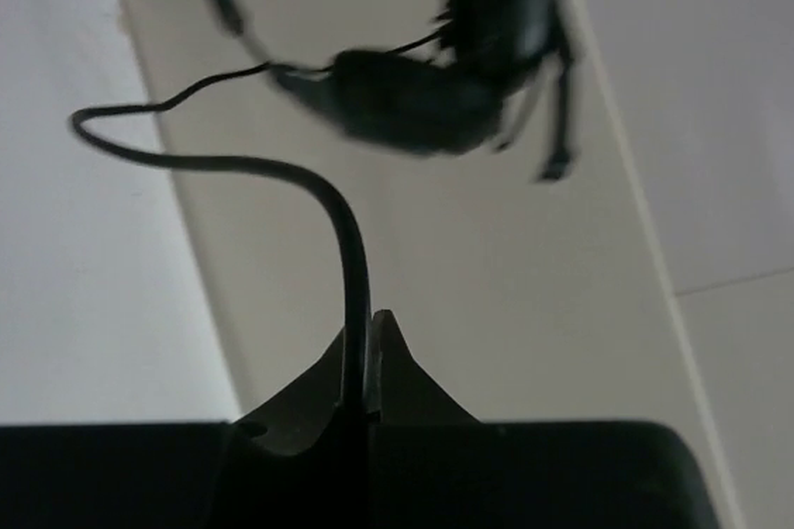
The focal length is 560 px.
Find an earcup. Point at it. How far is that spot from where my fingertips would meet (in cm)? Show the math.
Where the fingertips would meet: pixel (373, 321), depth ~ 14.9 cm
Earcup: pixel (400, 103), depth ~ 25.6 cm
Ahead = object depth - fingertip depth = 25.6 - 14.9 = 10.7 cm
Right of the fingertips ~ 0.9 cm
Down from the fingertips ~ -8.6 cm
Total distance = sqrt(ahead**2 + right**2 + down**2) = sqrt(10.7**2 + 0.9**2 + (-8.6)**2) = 13.8 cm
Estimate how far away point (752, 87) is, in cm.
52.2
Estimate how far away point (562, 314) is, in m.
0.595
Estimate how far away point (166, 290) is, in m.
0.681
